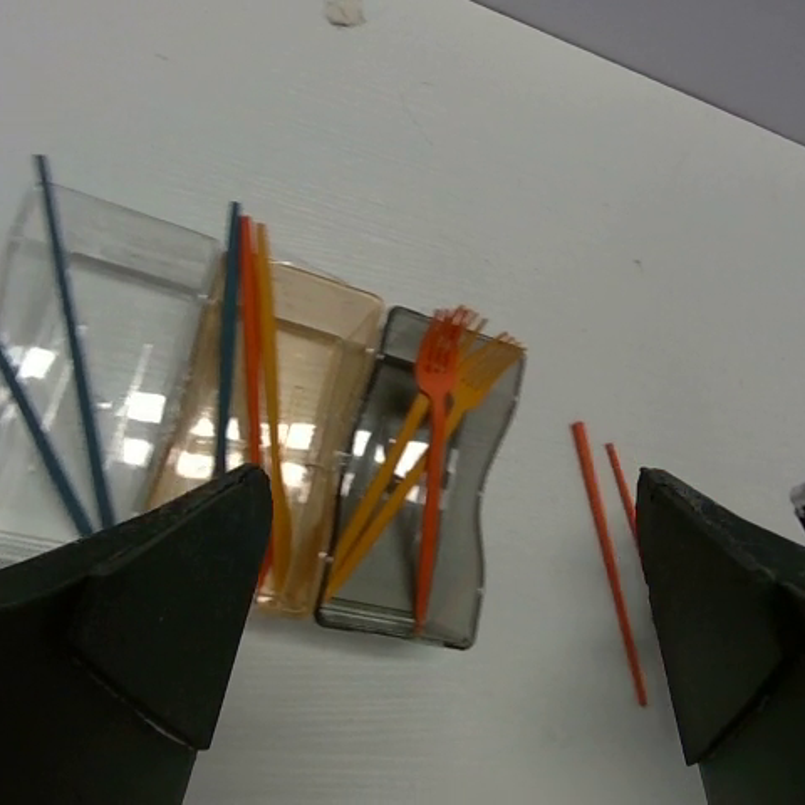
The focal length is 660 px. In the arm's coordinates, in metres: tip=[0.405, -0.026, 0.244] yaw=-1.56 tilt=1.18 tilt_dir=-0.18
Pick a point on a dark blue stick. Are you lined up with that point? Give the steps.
Dark blue stick: pixel (59, 259)
Going straight down, the gripper lands at: (284, 537)
Gap right in the image ~ -0.125 m
Gap up in the image ~ 0.136 m
Image right, in the arm's axes = (cos(yaw), sin(yaw)) = (cos(-1.56), sin(-1.56)) = (0.011, -1.000)
Image up, in the arm's axes = (-sin(yaw), cos(yaw)) = (1.000, 0.011)
Move = gap right * image right + gap up * image up = -0.125 * (0.011, -1.000) + 0.136 * (1.000, 0.011) = (0.135, 0.126) m
Target = tip + move = (0.405, -0.026) + (0.135, 0.126) = (0.540, 0.100) m
Distance to move = sqrt(0.135**2 + 0.126**2) = 0.185 m
Lined up (within 0.02 m)? 0.185 >= 0.02, so no
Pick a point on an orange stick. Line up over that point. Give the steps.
Orange stick: pixel (577, 426)
Going straight down, the gripper lands at: (284, 537)
Gap right in the image ~ 0.185 m
Gap up in the image ~ 0.080 m
Image right, in the arm's axes = (cos(yaw), sin(yaw)) = (cos(-1.56), sin(-1.56)) = (0.011, -1.000)
Image up, in the arm's axes = (-sin(yaw), cos(yaw)) = (1.000, 0.011)
Move = gap right * image right + gap up * image up = 0.185 * (0.011, -1.000) + 0.080 * (1.000, 0.011) = (0.082, -0.184) m
Target = tip + move = (0.405, -0.026) + (0.082, -0.184) = (0.487, -0.210) m
Distance to move = sqrt(0.082**2 + (-0.184)**2) = 0.201 m
Lined up before moving (within 0.02 m)? 0.201 >= 0.02, so no
